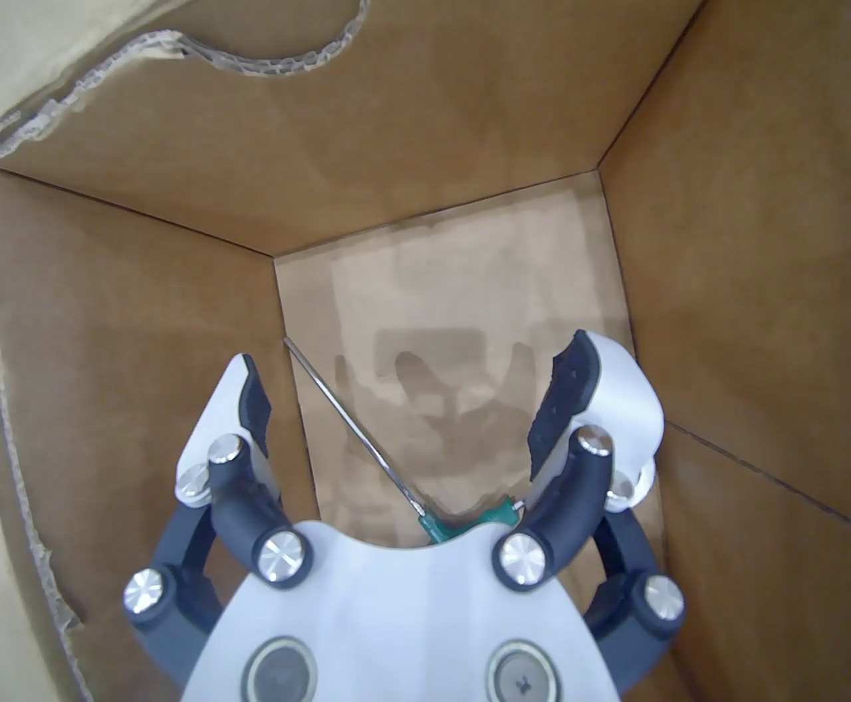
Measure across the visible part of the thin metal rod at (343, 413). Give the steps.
True span ≈ 15.3 cm
Endpoints: (284, 338), (424, 515)
Span in pixels = √((424 - 284)² + (515 - 338)²) = 226 px
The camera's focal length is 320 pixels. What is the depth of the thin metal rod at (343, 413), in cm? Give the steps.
Distance from the camera = focal length × true span / span in pixels = 320 × 15.3 / 226 = 21.7 cm
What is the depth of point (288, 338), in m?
0.227
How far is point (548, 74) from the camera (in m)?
0.106
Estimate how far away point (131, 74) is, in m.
0.078
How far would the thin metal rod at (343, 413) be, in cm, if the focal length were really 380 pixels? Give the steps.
Distance from the camera = focal length × true span / span in pixels = 380 × 15.3 / 226 = 25.7 cm
